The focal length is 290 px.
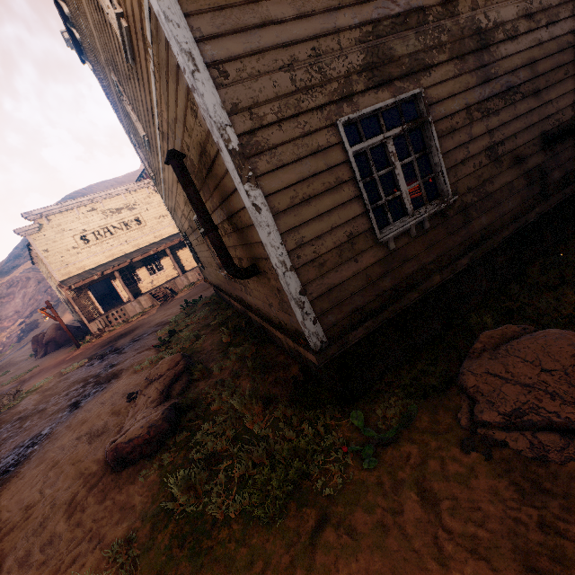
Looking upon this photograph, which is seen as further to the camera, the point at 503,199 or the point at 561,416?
the point at 503,199

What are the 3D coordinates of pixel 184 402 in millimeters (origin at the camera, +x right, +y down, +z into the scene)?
(-2041, 2290, 5703)

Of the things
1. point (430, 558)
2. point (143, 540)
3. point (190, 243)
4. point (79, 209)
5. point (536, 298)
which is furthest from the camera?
point (79, 209)

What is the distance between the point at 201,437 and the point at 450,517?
3.54 meters

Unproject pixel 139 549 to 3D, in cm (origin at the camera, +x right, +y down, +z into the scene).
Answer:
(-167, 296, 325)

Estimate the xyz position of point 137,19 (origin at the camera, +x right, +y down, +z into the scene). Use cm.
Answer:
(-171, -307, 329)

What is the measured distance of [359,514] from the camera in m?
2.62

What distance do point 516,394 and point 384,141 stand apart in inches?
125

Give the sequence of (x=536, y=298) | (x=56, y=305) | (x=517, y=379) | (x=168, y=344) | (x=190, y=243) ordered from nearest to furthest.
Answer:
1. (x=517, y=379)
2. (x=536, y=298)
3. (x=168, y=344)
4. (x=190, y=243)
5. (x=56, y=305)

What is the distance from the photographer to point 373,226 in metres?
3.60

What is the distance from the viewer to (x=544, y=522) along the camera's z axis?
2.07 m

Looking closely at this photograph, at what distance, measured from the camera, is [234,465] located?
371cm

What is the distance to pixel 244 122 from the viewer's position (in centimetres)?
291

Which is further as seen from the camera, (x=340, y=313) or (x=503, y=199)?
(x=503, y=199)

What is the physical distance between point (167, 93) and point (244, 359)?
5075 mm

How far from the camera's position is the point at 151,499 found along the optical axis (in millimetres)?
3867

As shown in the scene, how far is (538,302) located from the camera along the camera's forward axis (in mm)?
4191

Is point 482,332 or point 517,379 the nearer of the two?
point 517,379

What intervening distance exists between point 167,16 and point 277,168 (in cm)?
157

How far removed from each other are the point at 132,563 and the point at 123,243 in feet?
74.8

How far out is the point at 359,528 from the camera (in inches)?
99.6

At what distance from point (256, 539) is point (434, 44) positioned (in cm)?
607

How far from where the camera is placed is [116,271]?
2009cm
